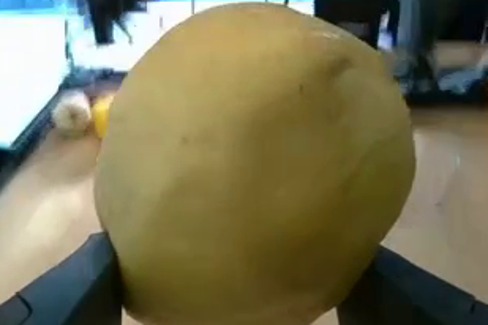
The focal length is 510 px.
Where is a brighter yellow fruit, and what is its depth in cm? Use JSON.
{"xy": [256, 161], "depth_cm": 7.5}
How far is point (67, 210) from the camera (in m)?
0.500
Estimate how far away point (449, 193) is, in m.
0.463
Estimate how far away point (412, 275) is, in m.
0.081
